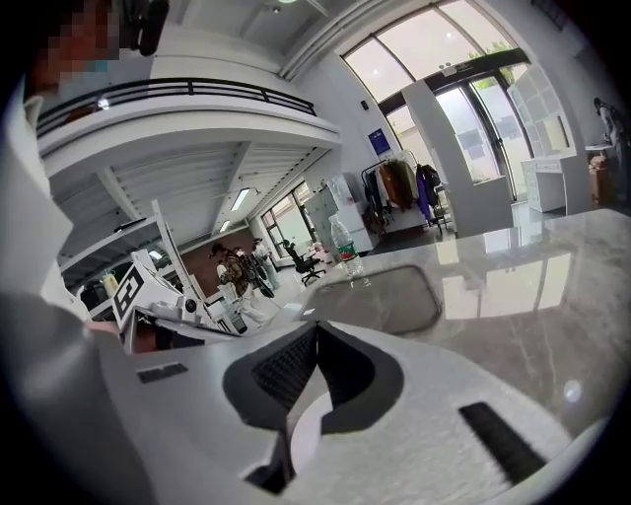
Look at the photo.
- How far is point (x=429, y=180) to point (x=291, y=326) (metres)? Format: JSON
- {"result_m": 2.88}
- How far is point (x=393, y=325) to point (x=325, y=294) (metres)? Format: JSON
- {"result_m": 0.27}
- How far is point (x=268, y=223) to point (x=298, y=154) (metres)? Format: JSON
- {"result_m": 2.43}
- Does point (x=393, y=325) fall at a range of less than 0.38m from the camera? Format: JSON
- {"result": true}
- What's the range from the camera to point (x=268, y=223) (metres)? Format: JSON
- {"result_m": 4.81}
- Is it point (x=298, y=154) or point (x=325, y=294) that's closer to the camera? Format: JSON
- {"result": "point (x=325, y=294)"}
